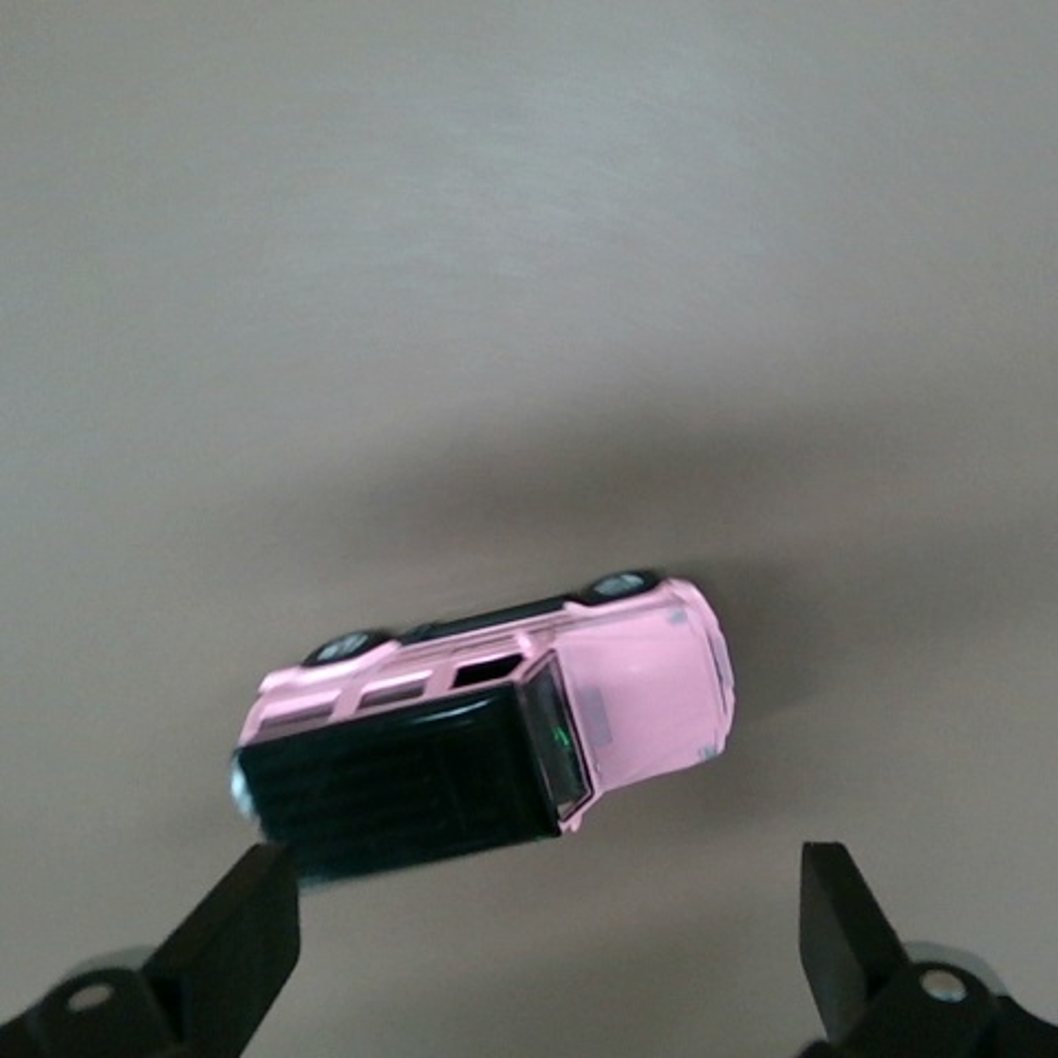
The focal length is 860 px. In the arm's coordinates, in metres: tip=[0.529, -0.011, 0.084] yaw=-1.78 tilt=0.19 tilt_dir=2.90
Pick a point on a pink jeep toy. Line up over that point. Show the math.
Pink jeep toy: at (459, 737)
Where the gripper would land: (563, 756)
Offset right in the picture ≈ -0.021 m
Offset up in the picture ≈ 0.010 m
Picture right, in the arm's axes = (cos(yaw), sin(yaw)) = (cos(-1.78), sin(-1.78)) = (-0.208, -0.978)
Picture up, in the arm's axes = (-sin(yaw), cos(yaw)) = (0.978, -0.208)
Move = offset right × picture right + offset up × picture up = -0.021 × (-0.208, -0.978) + 0.010 × (0.978, -0.208) = (0.014, 0.018) m
New position = tip + move = (0.529, -0.011) + (0.014, 0.018) = (0.543, 0.007) m
Length of the move = √(0.014² + 0.018²) = 0.023 m
Lined up already (within 0.02 m)? 0.023 ≥ 0.02, so no
